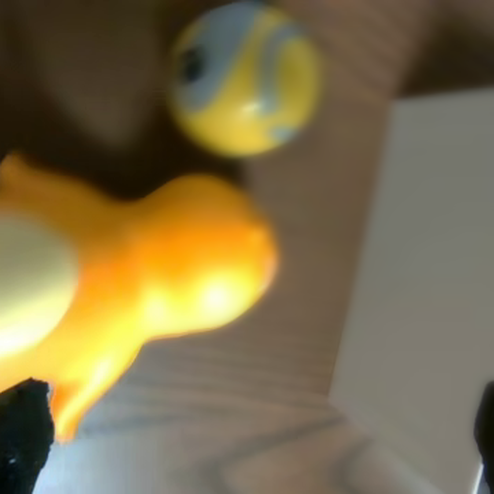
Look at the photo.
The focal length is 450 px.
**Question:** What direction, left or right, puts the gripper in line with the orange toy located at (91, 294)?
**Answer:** left

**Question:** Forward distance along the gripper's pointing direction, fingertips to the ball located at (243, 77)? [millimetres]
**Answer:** approximately 96 mm

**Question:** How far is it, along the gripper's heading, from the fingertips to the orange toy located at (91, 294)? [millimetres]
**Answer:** approximately 50 mm

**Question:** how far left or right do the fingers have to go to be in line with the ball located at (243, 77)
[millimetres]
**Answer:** left: 4 mm

